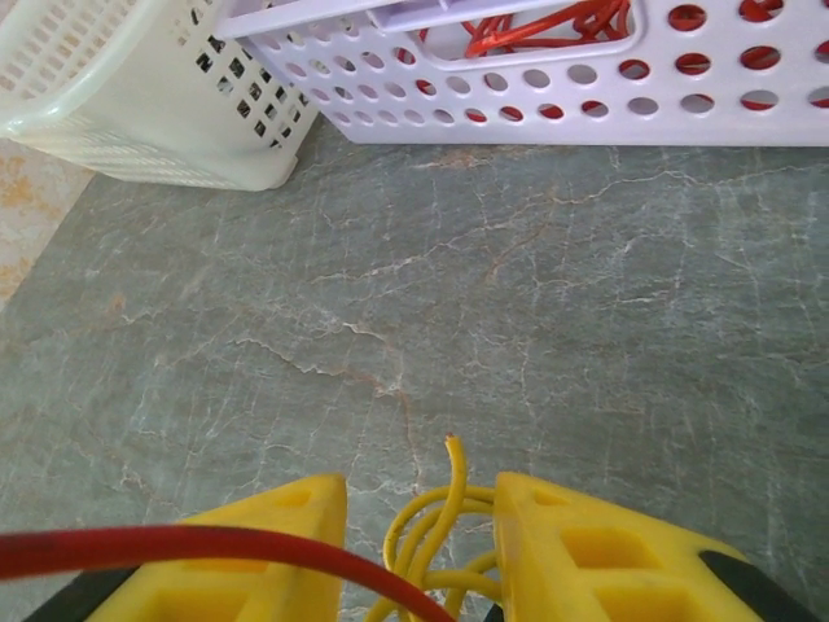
Query: Along the gripper's forward direction, how far do the fingertips have left to the white basket at (119, 87)? Use a full sentence.
Result: Measured along the approach axis, the fingertips are short of the white basket at (119, 87) by 12.5 cm.
Query: Find the gripper displacement, left-right and up-down in the camera view, that aligns it with the white basket at (119, 87). Use a full sentence.
Result: The in-plane displacement between the gripper axis and the white basket at (119, 87) amounts to 10.6 cm to the left and 6.5 cm up.
